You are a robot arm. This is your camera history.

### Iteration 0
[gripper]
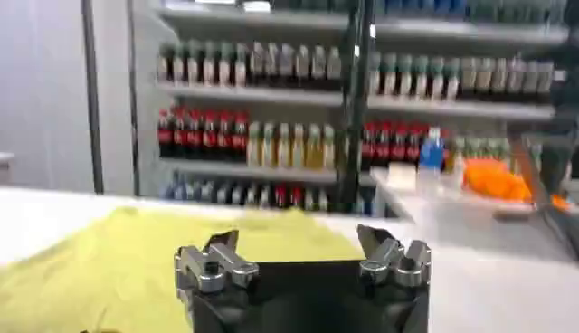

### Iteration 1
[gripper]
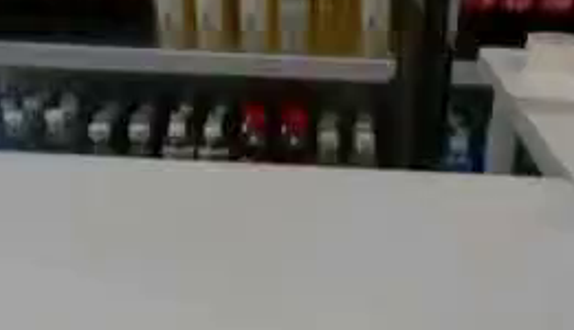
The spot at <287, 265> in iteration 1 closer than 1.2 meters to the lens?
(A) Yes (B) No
(A) Yes
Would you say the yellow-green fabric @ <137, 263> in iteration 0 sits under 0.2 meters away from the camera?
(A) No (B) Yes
(A) No
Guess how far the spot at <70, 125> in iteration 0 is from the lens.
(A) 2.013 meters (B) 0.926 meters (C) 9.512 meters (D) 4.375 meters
(A) 2.013 meters
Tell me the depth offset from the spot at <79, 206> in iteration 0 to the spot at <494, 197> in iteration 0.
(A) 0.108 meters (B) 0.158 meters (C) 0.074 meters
(B) 0.158 meters
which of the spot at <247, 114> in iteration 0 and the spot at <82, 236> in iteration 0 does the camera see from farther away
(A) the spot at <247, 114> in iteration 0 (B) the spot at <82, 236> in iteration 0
(A) the spot at <247, 114> in iteration 0
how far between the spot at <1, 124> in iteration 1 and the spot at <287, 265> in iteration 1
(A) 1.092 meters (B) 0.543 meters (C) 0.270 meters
(A) 1.092 meters
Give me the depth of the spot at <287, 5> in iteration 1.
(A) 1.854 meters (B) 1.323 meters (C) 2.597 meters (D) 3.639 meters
(B) 1.323 meters
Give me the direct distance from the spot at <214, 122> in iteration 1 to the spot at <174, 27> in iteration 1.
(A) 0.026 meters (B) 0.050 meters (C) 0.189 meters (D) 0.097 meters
(C) 0.189 meters
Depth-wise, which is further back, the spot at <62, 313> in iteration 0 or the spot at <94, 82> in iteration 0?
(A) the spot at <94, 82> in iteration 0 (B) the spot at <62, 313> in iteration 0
(A) the spot at <94, 82> in iteration 0
